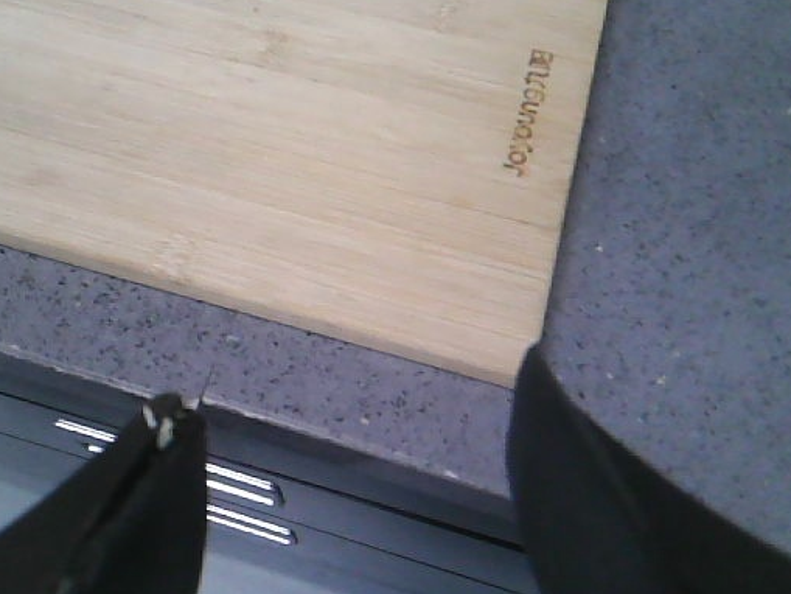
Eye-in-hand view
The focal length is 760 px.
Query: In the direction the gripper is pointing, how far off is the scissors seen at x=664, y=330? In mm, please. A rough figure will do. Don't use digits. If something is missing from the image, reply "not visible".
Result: not visible
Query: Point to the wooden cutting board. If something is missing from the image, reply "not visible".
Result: x=235, y=97
